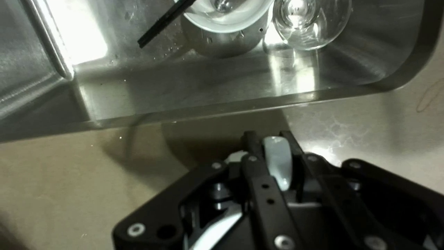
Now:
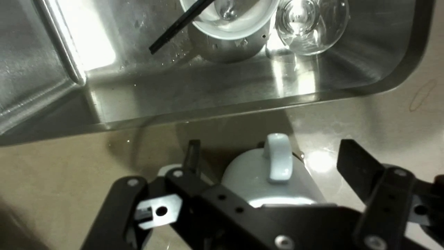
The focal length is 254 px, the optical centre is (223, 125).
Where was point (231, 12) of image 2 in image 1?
[226, 4]
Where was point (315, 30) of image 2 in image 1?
[315, 24]
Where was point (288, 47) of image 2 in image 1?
[286, 41]
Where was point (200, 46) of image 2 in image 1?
[194, 39]
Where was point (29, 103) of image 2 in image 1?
[11, 99]
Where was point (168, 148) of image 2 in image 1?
[155, 149]
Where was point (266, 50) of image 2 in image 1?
[263, 44]
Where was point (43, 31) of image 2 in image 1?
[27, 22]
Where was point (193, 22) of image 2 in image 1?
[185, 14]
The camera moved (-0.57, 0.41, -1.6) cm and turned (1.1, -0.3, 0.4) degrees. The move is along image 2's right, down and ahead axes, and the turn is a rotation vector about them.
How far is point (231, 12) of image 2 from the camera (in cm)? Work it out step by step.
Match in image 1: (226, 4)
Lens distortion: small
With the camera's turn undone = (226, 4) rotated by (-1.1, 0.3, -0.4) degrees = (226, 10)
Parallax in x = 226 - 231 = -5 px, too small to triangulate
Estimated depth ~ 33.4 cm
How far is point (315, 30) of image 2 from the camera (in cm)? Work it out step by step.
Match in image 1: (315, 24)
Lens distortion: small
With the camera's turn undone = (315, 24) rotated by (-1.1, 0.3, -0.4) degrees = (315, 29)
Parallax in y = 29 - 30 = -1 px, too small to triangulate
Estimated depth ~ 33.2 cm
